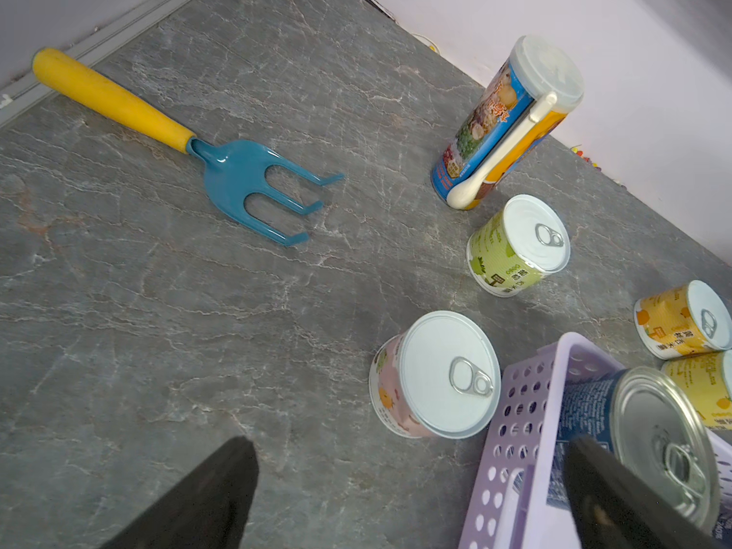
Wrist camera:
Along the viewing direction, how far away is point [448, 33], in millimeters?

443 mm.

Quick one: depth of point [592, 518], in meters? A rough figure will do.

0.07 m.

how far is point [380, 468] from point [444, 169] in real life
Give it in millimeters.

255 mm.

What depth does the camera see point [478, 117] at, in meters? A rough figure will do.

0.27 m.

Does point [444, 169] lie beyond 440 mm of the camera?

No.

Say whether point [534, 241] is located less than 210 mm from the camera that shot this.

No.

